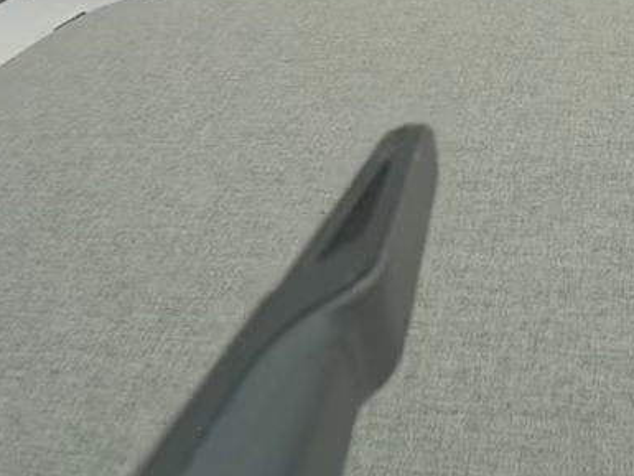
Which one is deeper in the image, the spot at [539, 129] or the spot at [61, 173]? spot at [61, 173]
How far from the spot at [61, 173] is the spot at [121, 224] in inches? 1.9
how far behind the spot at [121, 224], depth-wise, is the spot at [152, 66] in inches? 3.3
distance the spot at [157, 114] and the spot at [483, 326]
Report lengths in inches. 7.0
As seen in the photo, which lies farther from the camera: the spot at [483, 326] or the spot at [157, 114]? spot at [157, 114]
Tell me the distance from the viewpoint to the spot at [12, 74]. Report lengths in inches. 16.6
